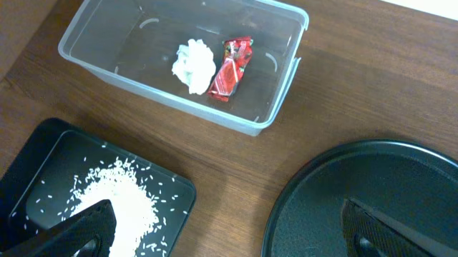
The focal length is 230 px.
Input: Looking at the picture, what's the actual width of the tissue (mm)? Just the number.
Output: 68
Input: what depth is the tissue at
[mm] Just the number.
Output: 373
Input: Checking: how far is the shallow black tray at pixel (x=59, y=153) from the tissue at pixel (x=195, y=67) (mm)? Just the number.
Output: 263
